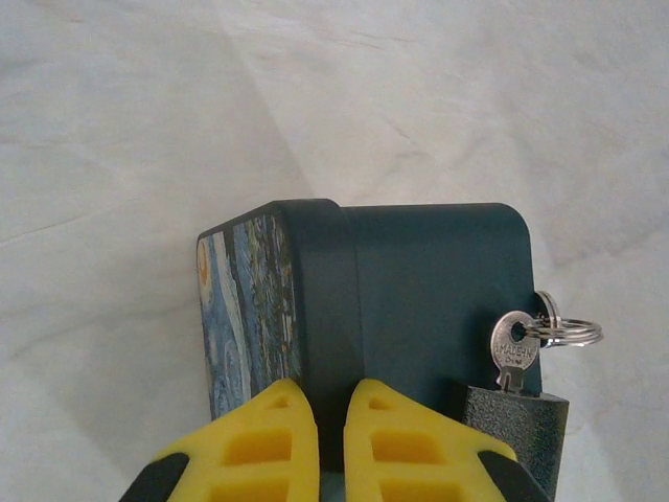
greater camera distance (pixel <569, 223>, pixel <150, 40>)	pixel <569, 223>
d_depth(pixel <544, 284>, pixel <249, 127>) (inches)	3.2
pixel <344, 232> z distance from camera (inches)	3.5
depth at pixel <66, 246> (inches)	7.0
